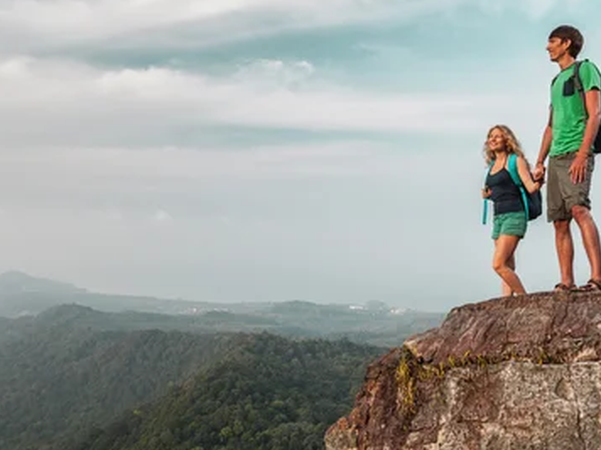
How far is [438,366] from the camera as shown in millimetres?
7464

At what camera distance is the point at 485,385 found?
22.8ft

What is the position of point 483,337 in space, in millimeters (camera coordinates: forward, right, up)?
(7398, 2421, -1504)

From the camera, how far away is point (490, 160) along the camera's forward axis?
28.8ft

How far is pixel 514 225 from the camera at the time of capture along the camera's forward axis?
8309 millimetres

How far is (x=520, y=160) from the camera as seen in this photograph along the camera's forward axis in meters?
8.26

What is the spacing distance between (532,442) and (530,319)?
1.53m

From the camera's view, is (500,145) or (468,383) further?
(500,145)

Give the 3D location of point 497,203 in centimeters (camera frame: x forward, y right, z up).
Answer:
(853, 297, 32)

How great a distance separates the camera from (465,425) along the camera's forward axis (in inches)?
272

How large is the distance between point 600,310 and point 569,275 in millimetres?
1058

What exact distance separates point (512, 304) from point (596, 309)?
1038 millimetres

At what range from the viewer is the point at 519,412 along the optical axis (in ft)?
21.7

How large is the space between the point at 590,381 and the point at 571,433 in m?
0.62

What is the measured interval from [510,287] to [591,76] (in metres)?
3.15

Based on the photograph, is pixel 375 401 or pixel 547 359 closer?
pixel 547 359

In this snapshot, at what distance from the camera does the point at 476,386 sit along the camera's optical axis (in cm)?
699

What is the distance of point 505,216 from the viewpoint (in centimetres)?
844

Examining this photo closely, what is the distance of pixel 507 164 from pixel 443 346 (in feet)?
9.40

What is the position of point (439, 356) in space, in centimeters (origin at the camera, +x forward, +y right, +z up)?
(766, 191, -182)

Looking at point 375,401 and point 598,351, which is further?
point 375,401
